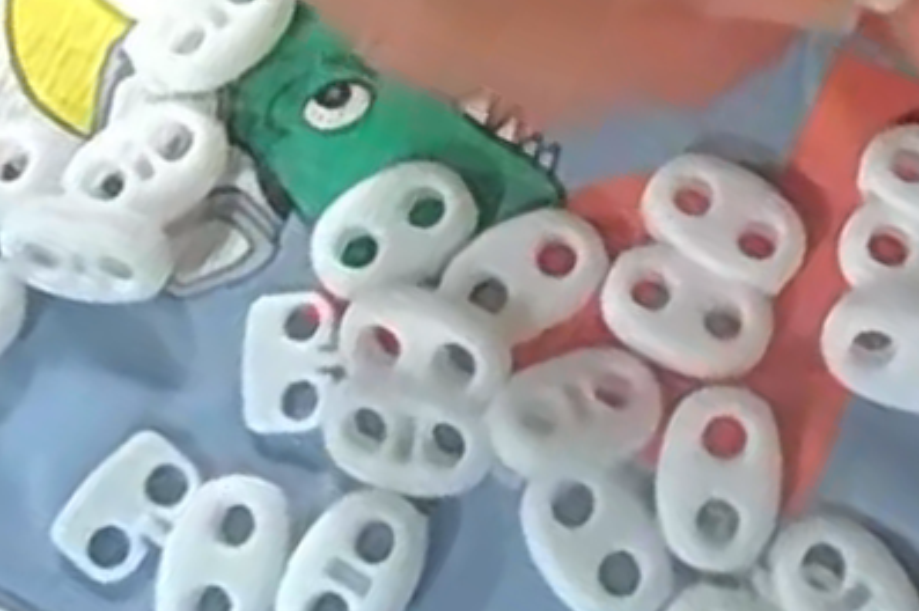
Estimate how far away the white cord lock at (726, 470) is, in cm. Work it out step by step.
Endpoints: (720, 386), (720, 576)
True size ≈ 2.3 cm
Size in the image = 576 - 386 = 190 px
Focal length ≈ 1630 px
Depth = focal length * true size / size in the image = 1630 * 2.3 / 190 = 19.7 cm
